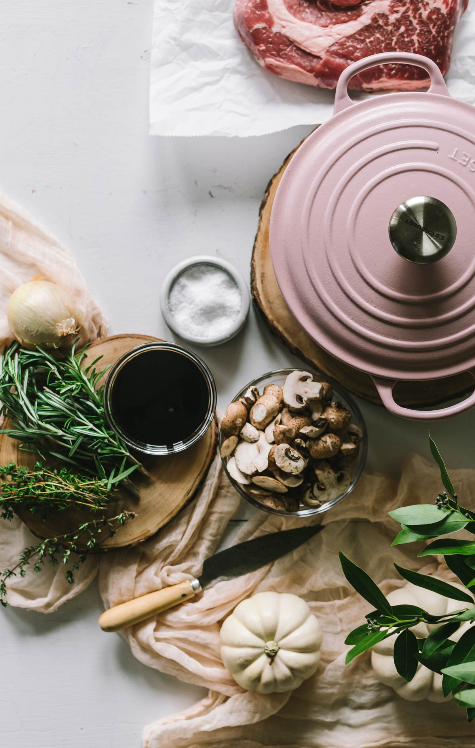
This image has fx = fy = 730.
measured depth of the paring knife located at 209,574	72 centimetres
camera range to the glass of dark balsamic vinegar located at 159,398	69 centimetres
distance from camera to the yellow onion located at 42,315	68 centimetres
